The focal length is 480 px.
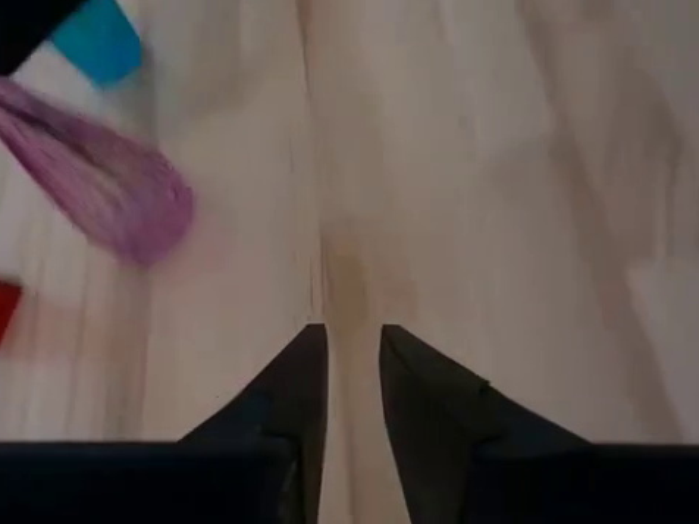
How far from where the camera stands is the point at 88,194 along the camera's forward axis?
24.8cm

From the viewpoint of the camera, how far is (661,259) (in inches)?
8.79

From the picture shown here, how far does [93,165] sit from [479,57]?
0.23 m

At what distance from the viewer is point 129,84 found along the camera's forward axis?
1.188 ft

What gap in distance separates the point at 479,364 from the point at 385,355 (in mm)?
138

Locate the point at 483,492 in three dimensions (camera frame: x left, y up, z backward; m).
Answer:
(-0.016, -0.028, -0.058)

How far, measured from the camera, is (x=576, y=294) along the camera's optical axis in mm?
226

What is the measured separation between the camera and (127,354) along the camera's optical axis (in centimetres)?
27.2

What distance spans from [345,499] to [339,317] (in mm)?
86

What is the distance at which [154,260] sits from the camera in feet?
0.96

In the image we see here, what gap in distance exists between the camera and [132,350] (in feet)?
0.89

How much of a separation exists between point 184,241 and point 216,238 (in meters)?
0.02

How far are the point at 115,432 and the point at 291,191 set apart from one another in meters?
0.17

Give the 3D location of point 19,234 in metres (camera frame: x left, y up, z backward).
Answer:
(0.243, 0.021, -0.332)

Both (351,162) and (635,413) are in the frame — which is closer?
(635,413)

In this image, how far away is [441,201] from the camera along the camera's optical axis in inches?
10.24

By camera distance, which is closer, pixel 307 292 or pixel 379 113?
pixel 307 292

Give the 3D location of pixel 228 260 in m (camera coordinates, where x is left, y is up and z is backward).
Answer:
(0.072, 0.001, -0.279)

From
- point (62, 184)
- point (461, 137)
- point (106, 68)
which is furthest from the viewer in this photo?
point (106, 68)

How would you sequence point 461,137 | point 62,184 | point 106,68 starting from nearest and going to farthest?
point 62,184 → point 461,137 → point 106,68

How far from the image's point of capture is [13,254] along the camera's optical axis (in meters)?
0.33

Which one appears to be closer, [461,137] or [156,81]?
[461,137]

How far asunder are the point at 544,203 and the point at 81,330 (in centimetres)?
27.9
